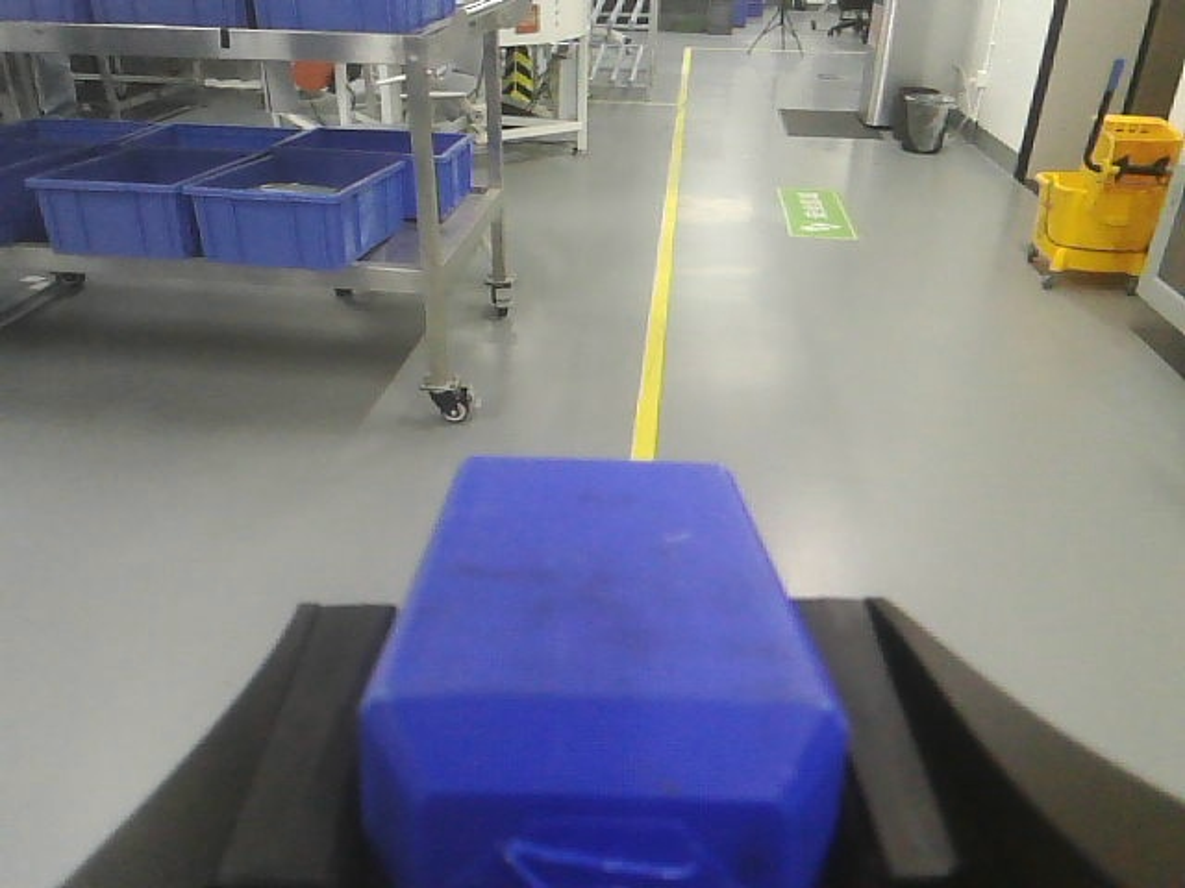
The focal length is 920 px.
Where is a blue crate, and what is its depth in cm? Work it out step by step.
Pixel: (252, 226)
Opposite edges: (194, 204), (399, 213)
Span in pixels = √((399 - 194)² + (213 - 204)²) = 205 px
True span ≈ 46.3 cm
Distance from the camera = focal length · true span / span in pixels = 920 · 46.3 / 205 = 207.8 cm
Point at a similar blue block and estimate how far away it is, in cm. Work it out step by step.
Pixel: (602, 707)
Opposite edges: (373, 673), (824, 673)
Span in pixels = 824 - 373 = 451 px
True span ≈ 3.9 cm
Distance from the camera = focal length · true span / span in pixels = 920 · 3.9 / 451 = 8.0 cm
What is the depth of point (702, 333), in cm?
266.3
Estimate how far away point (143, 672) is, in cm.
147.6
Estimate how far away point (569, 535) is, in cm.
10.1
